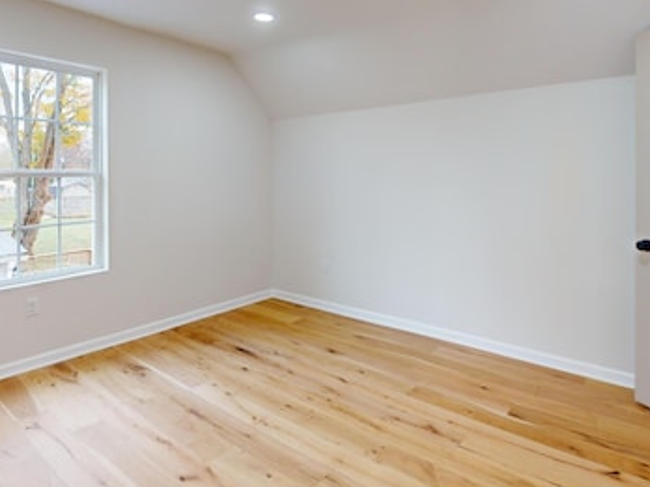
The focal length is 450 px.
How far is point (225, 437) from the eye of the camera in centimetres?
222

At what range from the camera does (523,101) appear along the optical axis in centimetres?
320

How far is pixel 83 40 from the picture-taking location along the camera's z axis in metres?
2.88

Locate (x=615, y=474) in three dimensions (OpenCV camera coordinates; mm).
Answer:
(1194, 957, 2107)

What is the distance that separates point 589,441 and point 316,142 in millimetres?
3017

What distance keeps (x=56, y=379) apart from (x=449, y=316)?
2.79m

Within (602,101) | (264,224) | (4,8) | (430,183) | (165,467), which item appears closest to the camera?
(165,467)

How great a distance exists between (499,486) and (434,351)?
1.45 metres

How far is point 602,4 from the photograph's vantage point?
2505 millimetres

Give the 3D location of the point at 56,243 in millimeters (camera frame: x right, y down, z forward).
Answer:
(-1893, -5, 3006)

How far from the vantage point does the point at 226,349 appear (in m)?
3.29

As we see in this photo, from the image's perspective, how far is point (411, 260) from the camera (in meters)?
3.84

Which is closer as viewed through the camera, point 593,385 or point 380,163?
point 593,385

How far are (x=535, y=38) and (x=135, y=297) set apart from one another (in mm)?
3271

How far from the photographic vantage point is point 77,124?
304 centimetres

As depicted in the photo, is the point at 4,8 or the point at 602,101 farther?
the point at 602,101

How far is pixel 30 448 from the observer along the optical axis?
2.03m

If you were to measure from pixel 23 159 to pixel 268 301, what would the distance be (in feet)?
8.39

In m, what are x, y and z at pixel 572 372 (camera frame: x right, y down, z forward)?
(1.56, 0.81, 3.15)

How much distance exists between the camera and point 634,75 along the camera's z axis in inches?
109

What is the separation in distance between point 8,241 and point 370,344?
8.60ft

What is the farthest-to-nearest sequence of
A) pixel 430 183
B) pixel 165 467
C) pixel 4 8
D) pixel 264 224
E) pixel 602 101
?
pixel 264 224 → pixel 430 183 → pixel 602 101 → pixel 4 8 → pixel 165 467

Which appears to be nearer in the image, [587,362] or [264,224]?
[587,362]
